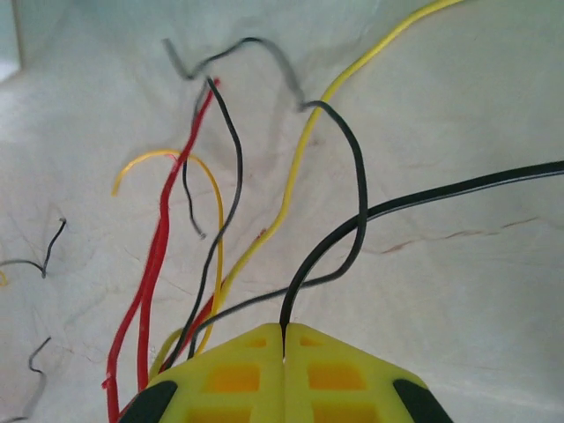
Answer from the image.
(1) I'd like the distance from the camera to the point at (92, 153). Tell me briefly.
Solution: Around 22.2 cm.
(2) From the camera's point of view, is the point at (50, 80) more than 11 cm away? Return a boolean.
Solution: true
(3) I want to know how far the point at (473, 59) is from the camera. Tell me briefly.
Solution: 11.7 cm, roughly.
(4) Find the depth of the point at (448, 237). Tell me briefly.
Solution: About 12.5 cm from the camera.
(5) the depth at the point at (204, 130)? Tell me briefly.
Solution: That's 17.6 cm.
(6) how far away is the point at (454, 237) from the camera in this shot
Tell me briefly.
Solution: It's roughly 12.4 cm from the lens.
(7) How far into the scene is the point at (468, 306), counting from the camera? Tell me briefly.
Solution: Its depth is about 12.3 cm.
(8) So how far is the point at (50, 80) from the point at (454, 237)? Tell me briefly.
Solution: I get 27.0 cm.
